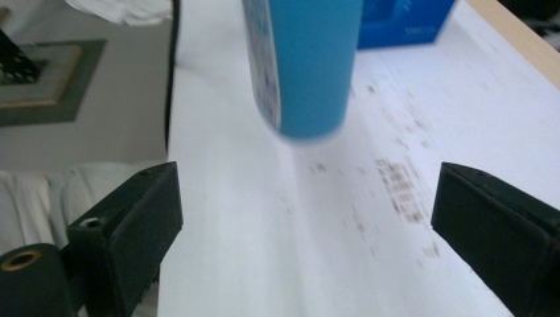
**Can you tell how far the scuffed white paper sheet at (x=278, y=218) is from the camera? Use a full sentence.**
The camera sees the scuffed white paper sheet at (x=278, y=218) at a depth of 10.8 inches.

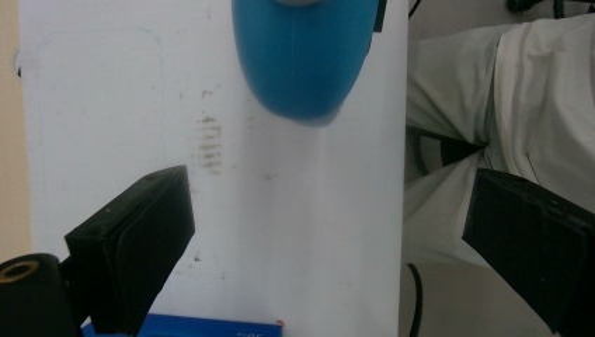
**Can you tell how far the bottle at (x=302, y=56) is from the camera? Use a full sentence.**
The camera sees the bottle at (x=302, y=56) at a depth of 4.2 inches.

